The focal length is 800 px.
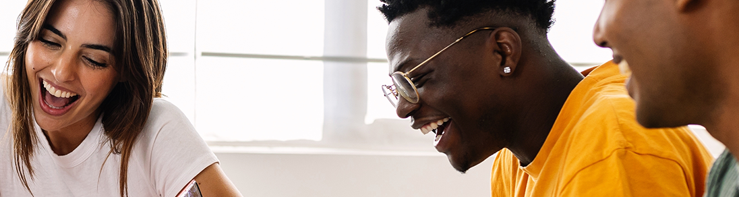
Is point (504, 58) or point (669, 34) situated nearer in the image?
point (669, 34)

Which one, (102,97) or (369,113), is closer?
(102,97)

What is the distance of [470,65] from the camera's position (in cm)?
121

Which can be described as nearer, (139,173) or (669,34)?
(669,34)

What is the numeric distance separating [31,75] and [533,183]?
3.33ft

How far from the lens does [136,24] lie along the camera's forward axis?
1.57m

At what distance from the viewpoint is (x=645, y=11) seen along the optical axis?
0.63 meters

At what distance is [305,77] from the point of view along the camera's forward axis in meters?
2.94

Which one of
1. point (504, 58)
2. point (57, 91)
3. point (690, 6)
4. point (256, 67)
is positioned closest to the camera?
point (690, 6)

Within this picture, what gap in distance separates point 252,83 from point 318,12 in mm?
354

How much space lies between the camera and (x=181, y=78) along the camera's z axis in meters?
2.88

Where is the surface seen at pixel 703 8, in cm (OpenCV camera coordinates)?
(24, -7, 60)

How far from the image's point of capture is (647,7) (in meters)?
0.63

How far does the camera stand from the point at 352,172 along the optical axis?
9.73 ft

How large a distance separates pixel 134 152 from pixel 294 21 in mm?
1300

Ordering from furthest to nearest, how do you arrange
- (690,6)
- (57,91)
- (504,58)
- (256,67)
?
(256,67) > (57,91) > (504,58) > (690,6)

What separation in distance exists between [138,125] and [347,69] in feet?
4.43

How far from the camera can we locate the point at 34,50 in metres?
1.56

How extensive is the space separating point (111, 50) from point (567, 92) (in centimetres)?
88

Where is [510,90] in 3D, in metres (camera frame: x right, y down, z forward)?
(0.20, -0.01, 1.19)

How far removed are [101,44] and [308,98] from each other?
4.71 ft

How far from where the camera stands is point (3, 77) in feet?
5.60

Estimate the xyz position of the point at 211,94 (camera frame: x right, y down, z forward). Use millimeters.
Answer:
(-580, -14, 2895)
